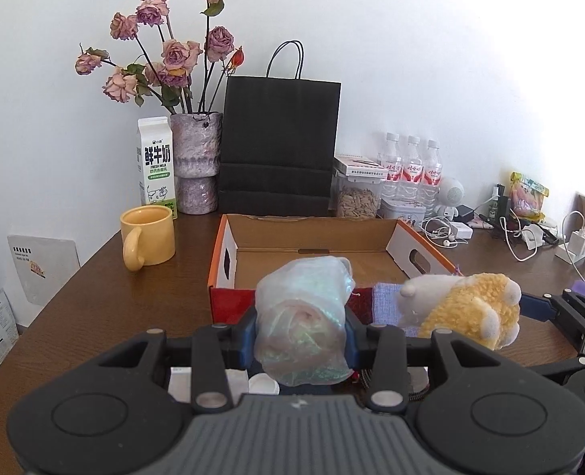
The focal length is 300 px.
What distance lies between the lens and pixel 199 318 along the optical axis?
0.36m

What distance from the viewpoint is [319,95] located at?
0.60 m

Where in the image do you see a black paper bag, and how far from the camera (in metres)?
[280,148], 0.645 metres

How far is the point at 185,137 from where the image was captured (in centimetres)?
61.0

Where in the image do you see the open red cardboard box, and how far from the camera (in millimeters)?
[322, 248], 560 millimeters

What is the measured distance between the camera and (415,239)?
493 mm

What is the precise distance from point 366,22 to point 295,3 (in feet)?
0.62

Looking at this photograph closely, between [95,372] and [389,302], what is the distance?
1.019 feet

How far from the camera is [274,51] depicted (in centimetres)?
64.7

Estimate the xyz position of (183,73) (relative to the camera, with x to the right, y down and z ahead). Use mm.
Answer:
(-212, -316, 488)

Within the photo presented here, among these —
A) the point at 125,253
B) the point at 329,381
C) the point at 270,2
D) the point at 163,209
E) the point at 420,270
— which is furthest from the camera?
the point at 270,2

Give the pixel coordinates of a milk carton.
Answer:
[157, 162]

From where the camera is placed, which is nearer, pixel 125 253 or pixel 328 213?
pixel 125 253

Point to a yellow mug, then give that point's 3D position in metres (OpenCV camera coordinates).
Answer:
(149,242), at (-0.233, 0.008, 0.451)

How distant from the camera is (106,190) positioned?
773 mm

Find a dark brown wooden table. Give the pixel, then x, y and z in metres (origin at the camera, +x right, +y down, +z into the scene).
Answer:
[101,304], at (-0.274, 0.095, 0.360)

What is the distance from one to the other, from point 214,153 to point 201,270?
0.999ft

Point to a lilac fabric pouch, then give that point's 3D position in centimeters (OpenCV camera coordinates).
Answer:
(386, 304), at (10.6, 7.6, 32.0)

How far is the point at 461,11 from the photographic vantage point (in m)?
0.58

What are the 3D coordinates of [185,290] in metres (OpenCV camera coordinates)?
(-0.159, 0.077, 0.419)

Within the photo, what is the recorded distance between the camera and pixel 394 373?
6.9cm

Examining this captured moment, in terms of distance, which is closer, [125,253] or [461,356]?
[461,356]

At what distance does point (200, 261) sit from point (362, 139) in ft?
1.69
